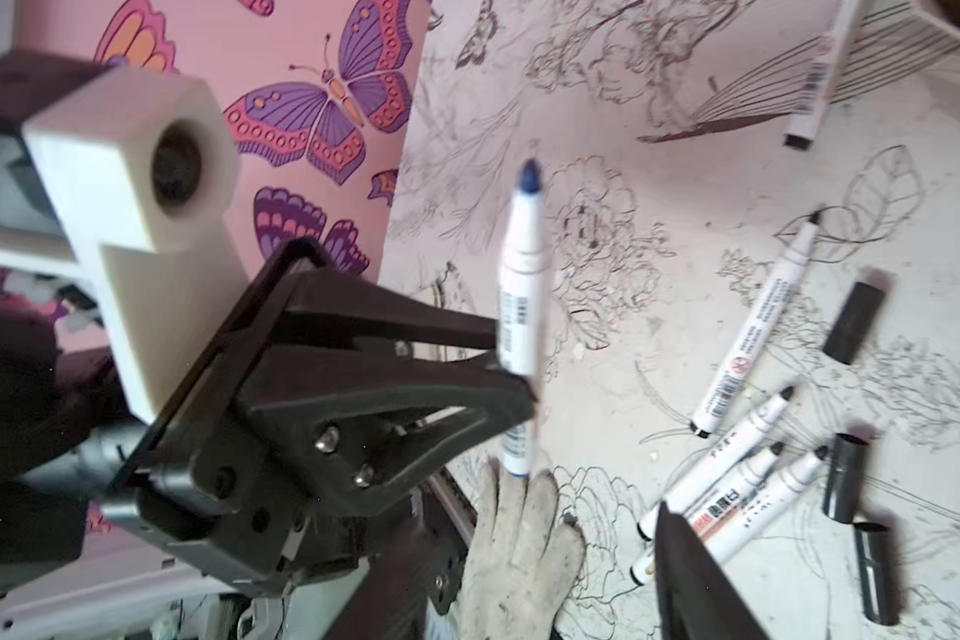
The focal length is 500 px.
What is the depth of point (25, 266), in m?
0.114
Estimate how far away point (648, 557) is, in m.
0.289
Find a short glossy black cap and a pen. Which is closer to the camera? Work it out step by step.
Short glossy black cap: pixel (849, 449), depth ≈ 21.8 cm
Pen: pixel (785, 274), depth ≈ 24.5 cm
Compare the depths: 21.8 < 24.5
Closer to the camera: short glossy black cap
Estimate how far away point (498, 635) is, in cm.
39.4
